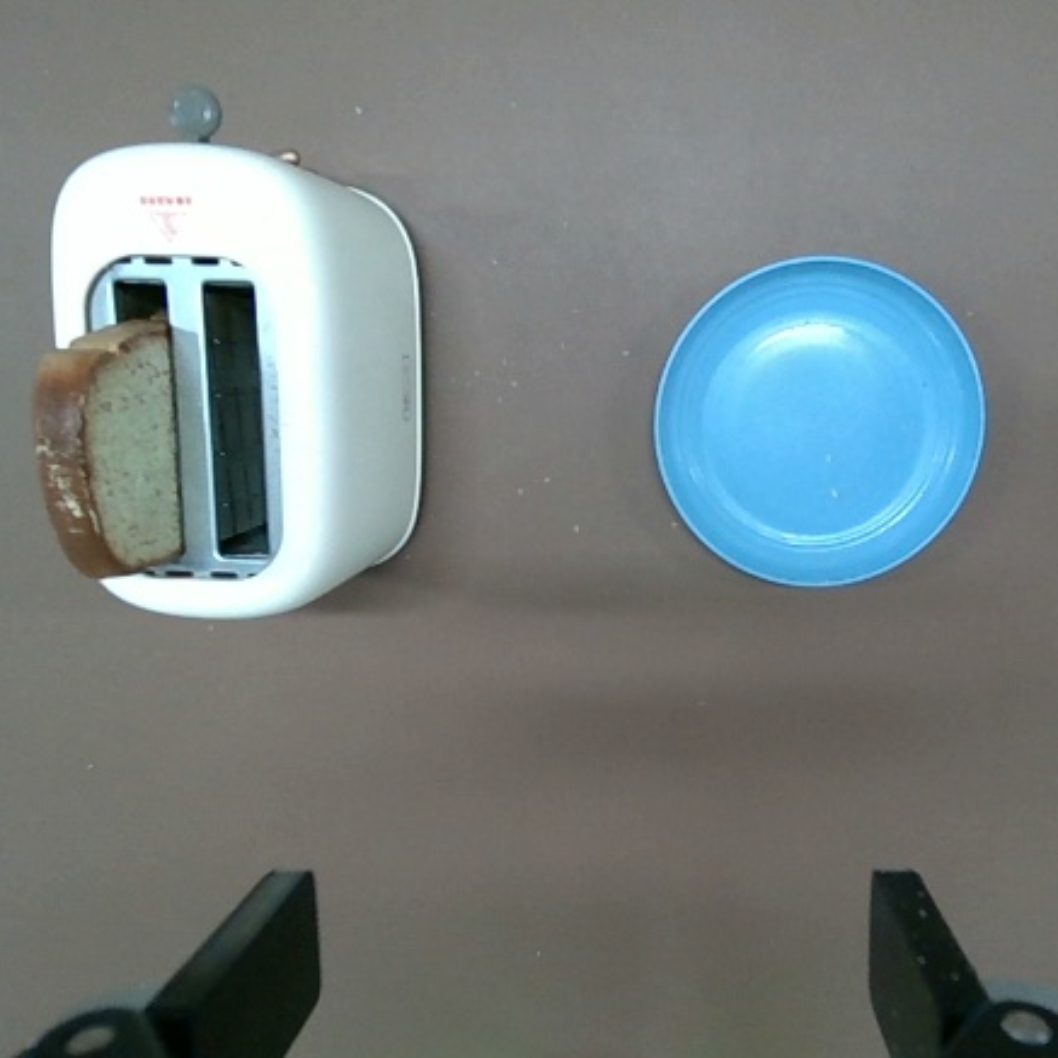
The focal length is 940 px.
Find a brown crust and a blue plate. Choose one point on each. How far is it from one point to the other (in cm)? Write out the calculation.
Brown crust: pixel (64, 378), depth ≈ 36.9 cm
Blue plate: pixel (819, 410), depth ≈ 58.1 cm
Gap across the image ≈ 33.6 cm
Depth gap = 58.1 - 36.9 = 21.2 cm
Straight-line distance = √(gap across the image² + depth gap²) = √(33.6² + 21.2²) = 39.7 cm
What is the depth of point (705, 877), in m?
0.649
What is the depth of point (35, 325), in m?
0.592
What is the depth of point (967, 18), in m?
0.542
